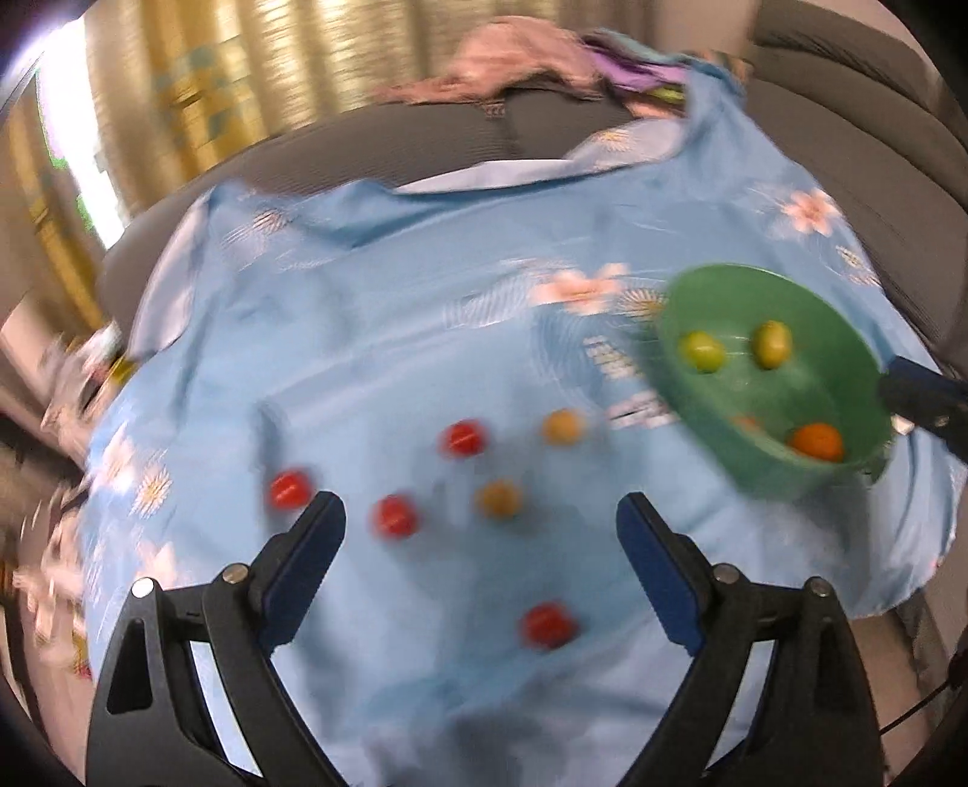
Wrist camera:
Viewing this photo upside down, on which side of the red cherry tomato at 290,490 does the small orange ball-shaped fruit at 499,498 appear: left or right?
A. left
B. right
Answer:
A
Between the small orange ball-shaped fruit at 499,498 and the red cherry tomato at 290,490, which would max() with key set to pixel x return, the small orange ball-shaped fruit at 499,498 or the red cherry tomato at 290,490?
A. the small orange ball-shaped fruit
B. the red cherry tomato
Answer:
A
